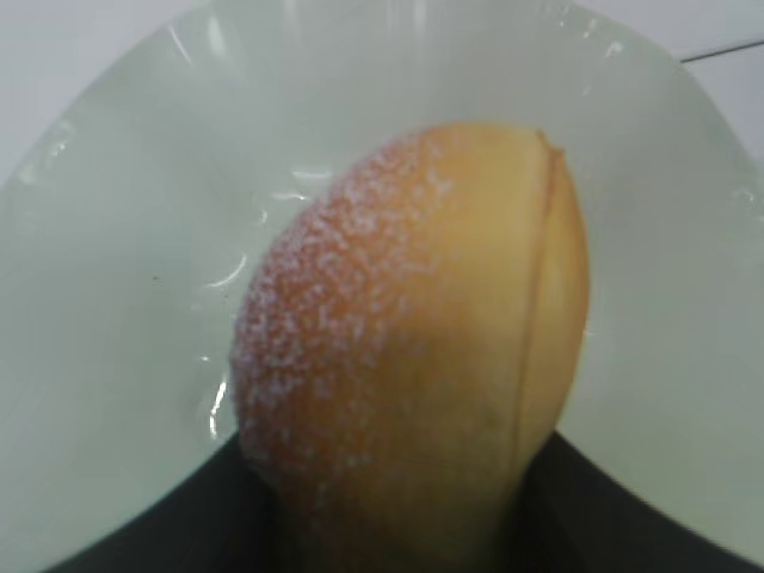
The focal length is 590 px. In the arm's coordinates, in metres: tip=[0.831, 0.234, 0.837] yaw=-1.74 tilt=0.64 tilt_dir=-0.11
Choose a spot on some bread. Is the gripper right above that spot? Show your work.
Bread: pixel (419, 346)
Where the gripper would land: (393, 421)
Error right in the image ≈ 0.004 m
Error up in the image ≈ 0.010 m
Image right, in the arm's axes = (cos(yaw), sin(yaw)) = (cos(-1.74), sin(-1.74)) = (-0.168, -0.986)
Image up, in the arm's axes = (-sin(yaw), cos(yaw)) = (0.986, -0.168)
Move = error right * image right + error up * image up = 0.004 * (-0.168, -0.986) + 0.010 * (0.986, -0.168) = (0.009, -0.006) m
Target = tip + move = (0.831, 0.234) + (0.009, -0.006) = (0.840, 0.228) m
Length of the move = sqrt(0.009^2 + (-0.006)^2) = 0.011 m
Lined up (within 0.02 m)? 0.011 < 0.02, so yes
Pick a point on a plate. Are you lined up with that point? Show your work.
Plate: pixel (108, 273)
Where the gripper would land: (393, 421)
Error right in the image ≈ -0.084 m
Error up in the image ≈ 0.041 m
Image right, in the arm's axes = (cos(yaw), sin(yaw)) = (cos(-1.74), sin(-1.74)) = (-0.168, -0.986)
Image up, in the arm's axes = (-sin(yaw), cos(yaw)) = (0.986, -0.168)
Move = error right * image right + error up * image up = -0.084 * (-0.168, -0.986) + 0.041 * (0.986, -0.168) = (0.055, 0.076) m
Target = tip + move = (0.831, 0.234) + (0.055, 0.076) = (0.886, 0.310) m
Length of the move = sqrt(0.055^2 + 0.076^2) = 0.094 m
Lined up (within 0.02 m)? 0.094 >= 0.02, so no
